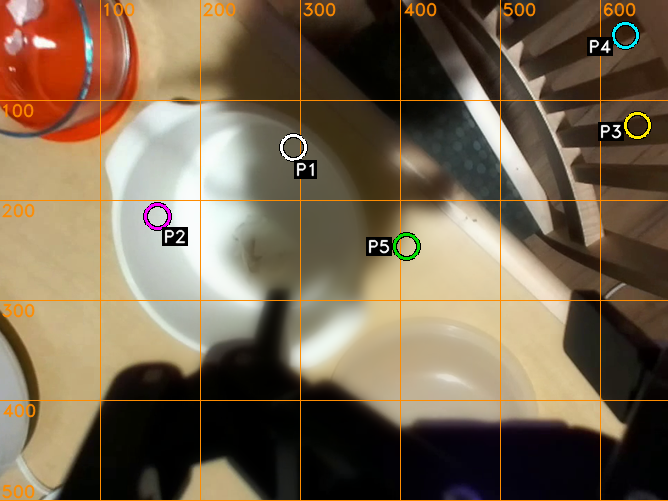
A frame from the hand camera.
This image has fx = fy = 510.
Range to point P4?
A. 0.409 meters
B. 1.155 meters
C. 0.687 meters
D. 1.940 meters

A

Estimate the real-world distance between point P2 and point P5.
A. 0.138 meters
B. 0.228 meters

B

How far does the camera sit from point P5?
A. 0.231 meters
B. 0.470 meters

B

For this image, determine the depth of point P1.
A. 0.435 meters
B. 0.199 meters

A

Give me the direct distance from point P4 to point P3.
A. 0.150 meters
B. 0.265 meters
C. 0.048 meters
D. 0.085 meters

D

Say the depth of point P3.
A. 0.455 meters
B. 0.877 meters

A

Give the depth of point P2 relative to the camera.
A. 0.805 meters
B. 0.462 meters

B

